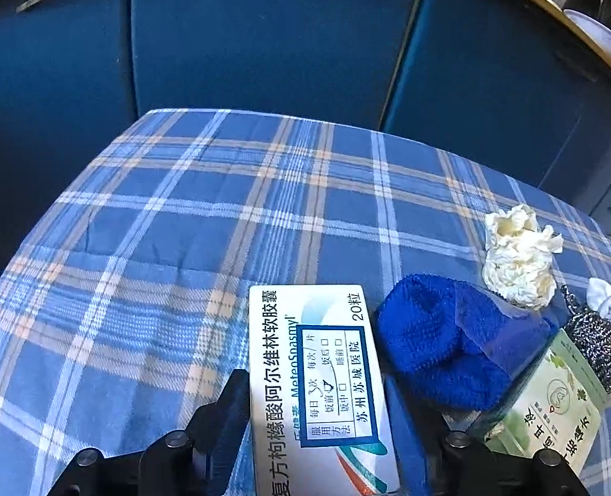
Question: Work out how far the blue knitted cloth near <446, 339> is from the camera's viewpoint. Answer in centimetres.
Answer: Depth: 11.6cm.

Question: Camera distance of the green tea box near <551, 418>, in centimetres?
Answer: Roughly 9.4cm.

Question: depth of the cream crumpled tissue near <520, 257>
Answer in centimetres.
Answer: Somewhere near 15.3cm.

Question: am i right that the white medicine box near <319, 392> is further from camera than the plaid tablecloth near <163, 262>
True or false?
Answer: false

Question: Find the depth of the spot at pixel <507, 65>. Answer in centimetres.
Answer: It's 40.0cm away.

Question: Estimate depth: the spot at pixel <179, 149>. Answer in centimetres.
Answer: Its depth is about 24.3cm.

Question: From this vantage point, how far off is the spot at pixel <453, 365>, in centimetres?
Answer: The spot at pixel <453, 365> sits about 11.5cm away.

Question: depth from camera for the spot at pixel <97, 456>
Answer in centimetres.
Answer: About 5.7cm.

